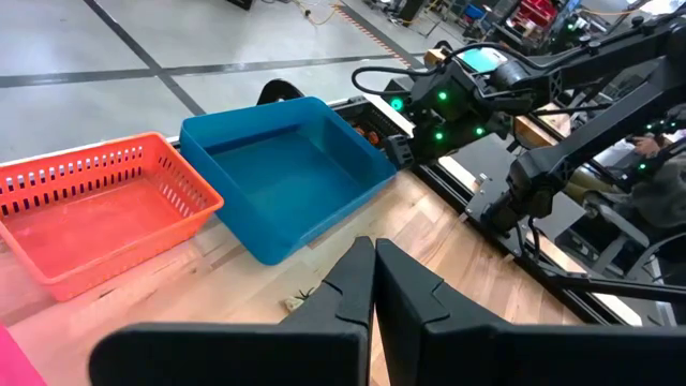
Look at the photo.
**Question:** From the camera, how far is point (x=527, y=240)?
**Answer:** 0.665 m

**Question:** From the camera, how far is point (x=195, y=313)?
**Answer:** 0.307 m

**Question:** From the camera, how far is point (x=322, y=227)?
**Answer:** 0.400 m

